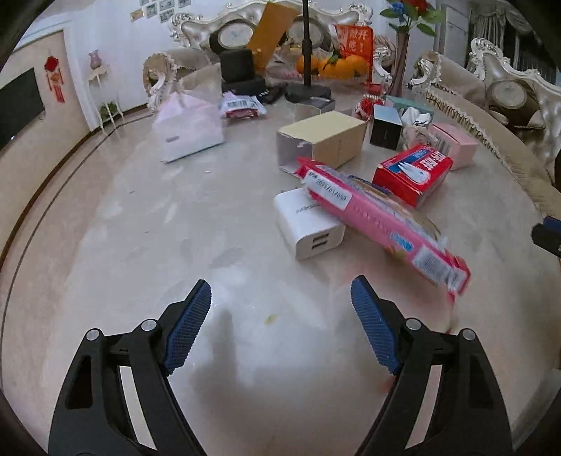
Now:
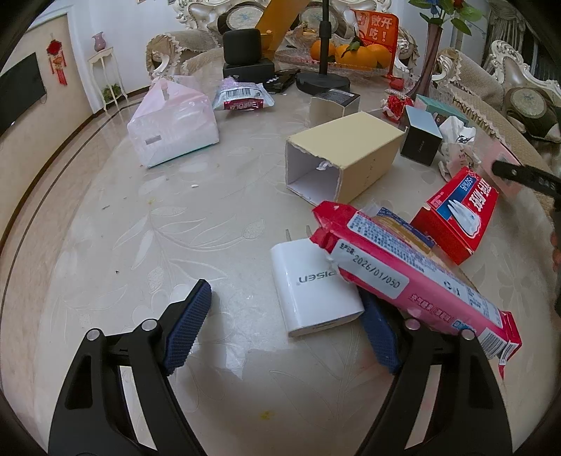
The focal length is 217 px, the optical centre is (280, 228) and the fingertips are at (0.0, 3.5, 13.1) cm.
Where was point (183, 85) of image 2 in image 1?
[194, 97]
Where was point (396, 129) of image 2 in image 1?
[361, 121]
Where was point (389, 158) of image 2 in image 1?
[355, 142]
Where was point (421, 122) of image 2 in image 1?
[384, 115]
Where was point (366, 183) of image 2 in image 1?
[337, 162]
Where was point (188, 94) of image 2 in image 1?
[200, 104]
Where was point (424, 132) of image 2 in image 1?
[386, 122]
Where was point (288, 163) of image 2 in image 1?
[279, 150]
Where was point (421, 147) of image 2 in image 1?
[386, 135]
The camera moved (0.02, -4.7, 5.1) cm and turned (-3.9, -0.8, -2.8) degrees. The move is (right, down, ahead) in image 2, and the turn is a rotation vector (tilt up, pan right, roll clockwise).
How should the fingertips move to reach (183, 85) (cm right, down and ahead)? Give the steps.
Match in image 1: (194, 97)
Lens distortion: too large to triangulate
Depth by eye ≈ 17.4 cm
Right of the camera ≈ -10.1 cm
Down from the camera ≈ -14.9 cm
Offset = (right, down, depth) - fingertips = (-10.1, -14.9, 17.4) - (0.0, 3.5, 13.1) = (-10.1, -18.4, 4.3) cm
Would closing now pinch that exact spot? no
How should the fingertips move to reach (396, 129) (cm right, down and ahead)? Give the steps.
Match in image 1: (361, 121)
Lens distortion: too large to triangulate
Depth by eye ≈ 14.7 cm
Right of the camera ≈ 9.6 cm
Down from the camera ≈ -8.1 cm
Offset = (right, down, depth) - fingertips = (9.6, -8.1, 14.7) - (0.0, 3.5, 13.1) = (9.6, -11.6, 1.6) cm
Would closing now pinch that exact spot? no
